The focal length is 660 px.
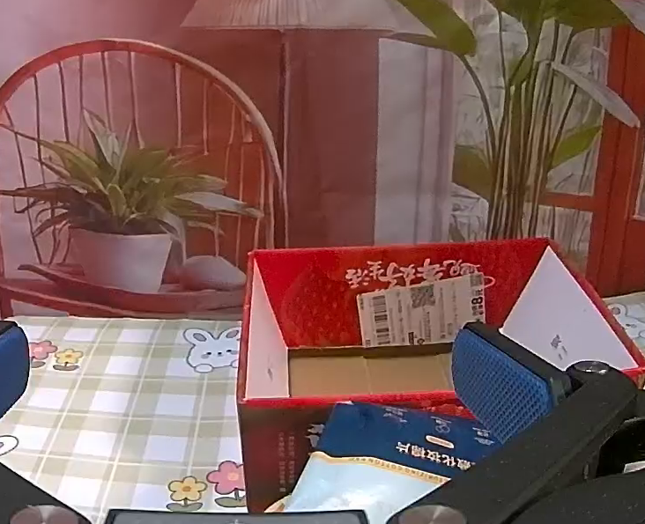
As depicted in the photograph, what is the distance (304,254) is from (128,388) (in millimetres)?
224

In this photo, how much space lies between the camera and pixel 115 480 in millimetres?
524

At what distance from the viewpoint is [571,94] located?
2.370ft

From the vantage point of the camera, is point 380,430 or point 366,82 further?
point 366,82

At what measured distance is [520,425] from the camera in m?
0.113

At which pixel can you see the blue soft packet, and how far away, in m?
(396,463), 0.371 m

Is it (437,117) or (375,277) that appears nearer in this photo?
(375,277)

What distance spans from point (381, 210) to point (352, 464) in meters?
0.478

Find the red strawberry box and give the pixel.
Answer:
(436, 335)

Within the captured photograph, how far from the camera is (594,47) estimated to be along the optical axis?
2.277 feet

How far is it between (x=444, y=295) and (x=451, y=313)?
23 mm

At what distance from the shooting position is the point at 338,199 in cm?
79.9

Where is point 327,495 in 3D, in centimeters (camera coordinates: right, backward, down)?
(0.5, -34.2, 12.7)

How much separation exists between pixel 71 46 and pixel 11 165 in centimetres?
18.9

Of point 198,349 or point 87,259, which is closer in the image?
point 198,349

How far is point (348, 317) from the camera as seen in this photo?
66.2 centimetres

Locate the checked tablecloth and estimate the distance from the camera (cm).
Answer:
[119, 397], 62.5 cm

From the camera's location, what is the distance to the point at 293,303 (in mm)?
653

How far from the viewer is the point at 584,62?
0.703 metres

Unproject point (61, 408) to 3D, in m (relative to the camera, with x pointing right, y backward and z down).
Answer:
(-0.251, -0.601, 0.150)
